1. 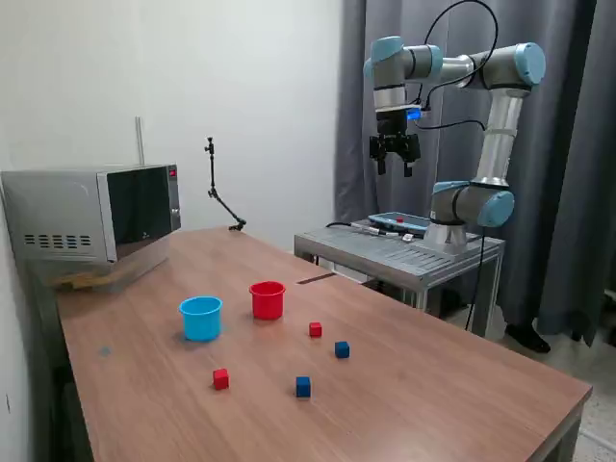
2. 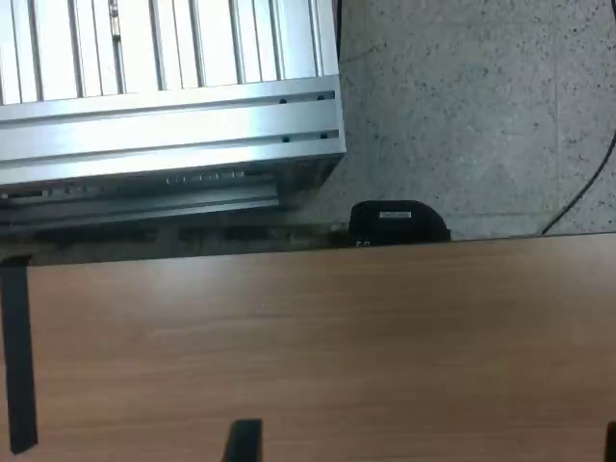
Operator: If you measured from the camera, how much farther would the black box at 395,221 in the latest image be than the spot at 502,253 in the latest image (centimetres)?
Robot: 32.6 cm
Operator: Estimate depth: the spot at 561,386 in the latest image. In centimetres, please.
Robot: 51.8 cm
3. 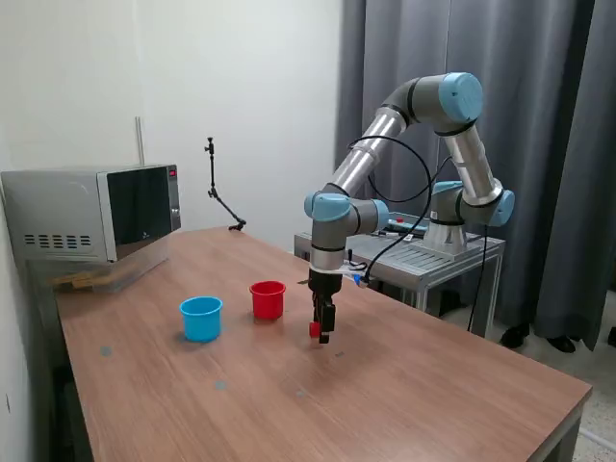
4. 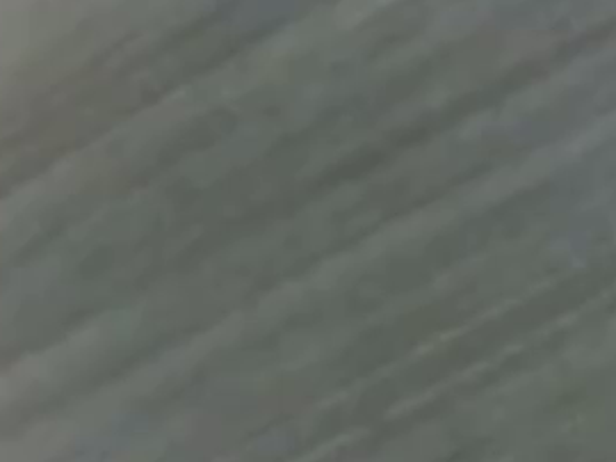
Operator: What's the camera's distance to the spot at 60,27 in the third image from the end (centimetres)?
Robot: 43.7 cm
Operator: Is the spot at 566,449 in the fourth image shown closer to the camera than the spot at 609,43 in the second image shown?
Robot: yes
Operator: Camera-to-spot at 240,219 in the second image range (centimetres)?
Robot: 121.7 cm
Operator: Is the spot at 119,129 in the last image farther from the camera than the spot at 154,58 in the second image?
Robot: no
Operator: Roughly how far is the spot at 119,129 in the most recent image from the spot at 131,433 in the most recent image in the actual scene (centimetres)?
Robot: 3.5 cm
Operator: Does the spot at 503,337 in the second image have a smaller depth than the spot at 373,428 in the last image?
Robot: no
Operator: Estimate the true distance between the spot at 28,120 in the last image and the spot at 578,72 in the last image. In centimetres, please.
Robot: 6.0 cm
